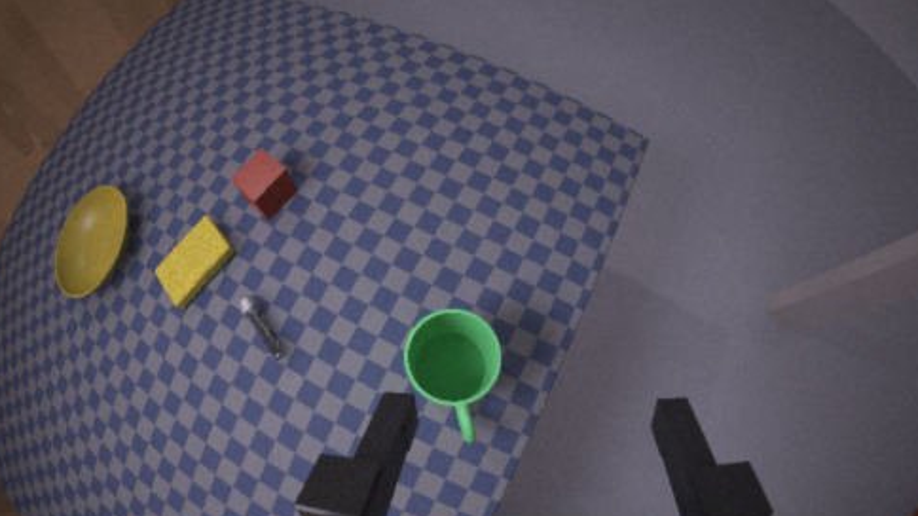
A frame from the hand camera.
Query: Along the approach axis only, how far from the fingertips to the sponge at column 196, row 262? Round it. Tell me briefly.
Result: Something like 22cm.
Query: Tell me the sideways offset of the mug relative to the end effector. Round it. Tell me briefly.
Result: That's 8cm left.
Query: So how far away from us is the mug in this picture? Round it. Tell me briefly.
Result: The depth is 43cm.
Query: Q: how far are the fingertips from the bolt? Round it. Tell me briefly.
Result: 36cm.
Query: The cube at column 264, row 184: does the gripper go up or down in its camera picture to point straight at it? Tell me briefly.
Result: In the picture, up.
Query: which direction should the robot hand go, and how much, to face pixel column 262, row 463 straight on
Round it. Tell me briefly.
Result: 29cm left and 21cm down, roughly.
